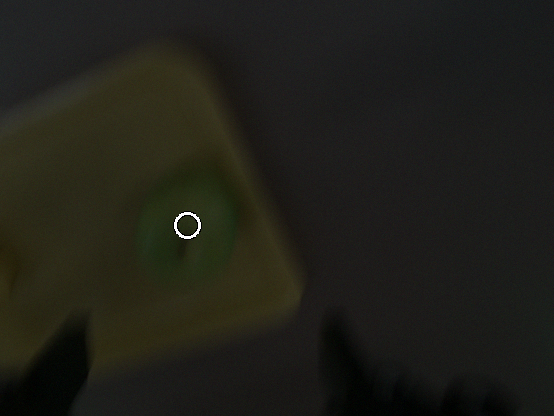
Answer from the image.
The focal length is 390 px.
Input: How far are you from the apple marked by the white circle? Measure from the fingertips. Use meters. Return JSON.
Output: {"estimate_m": 0.116}
